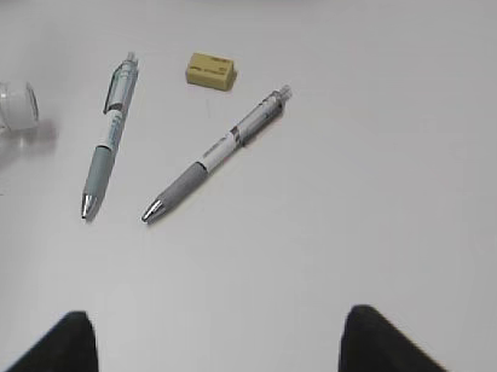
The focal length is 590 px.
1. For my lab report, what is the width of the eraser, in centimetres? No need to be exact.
around 2 cm
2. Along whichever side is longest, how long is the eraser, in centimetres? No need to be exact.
around 4 cm
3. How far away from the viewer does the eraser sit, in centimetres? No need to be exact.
around 43 cm
